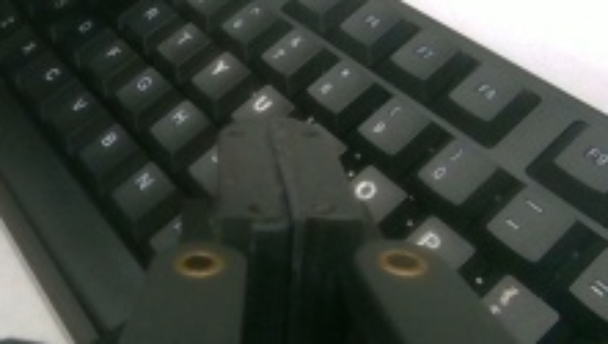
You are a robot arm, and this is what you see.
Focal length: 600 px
Input: in the picture how much farther away the keyboard at 400,83 is than the point at 606,169
Measure in centimetres. Roughly is fine.
Output: ~2 cm
Input: Out of the point at 480,221 and the point at 122,28, which one is the farther away?
Output: the point at 122,28
Input: Which is nearer in depth, the point at 438,298 or the point at 70,9?
Output: the point at 438,298
Input: Between the point at 551,334 and the point at 323,64, what's closest to the camera?
Output: the point at 551,334
Input: Determine the distance from the point at 438,298 to the keyboard at 400,83. Measure in centimetres. Roughly is fine.
Output: ~10 cm
Input: Please compute the straight-line distance between the point at 551,334 and the point at 480,221. Measure in centimetres. Roughly is fine.
Output: ~3 cm
